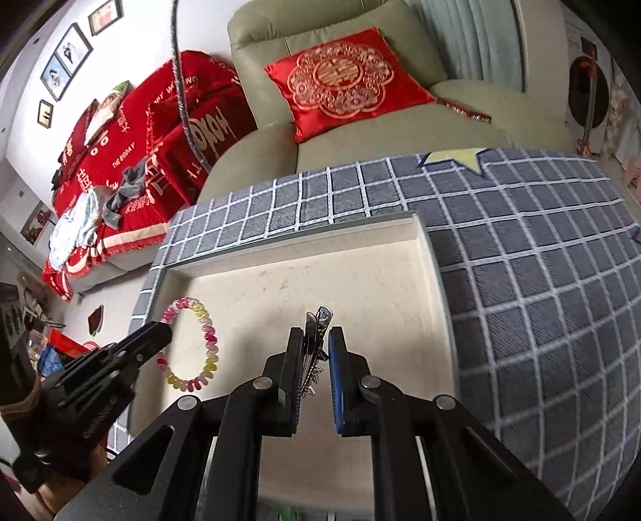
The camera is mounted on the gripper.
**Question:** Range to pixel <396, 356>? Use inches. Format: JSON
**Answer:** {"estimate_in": 6.4}

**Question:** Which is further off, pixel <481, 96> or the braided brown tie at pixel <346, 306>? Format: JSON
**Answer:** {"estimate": null}

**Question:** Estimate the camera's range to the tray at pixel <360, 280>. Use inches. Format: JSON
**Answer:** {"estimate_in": 8.0}

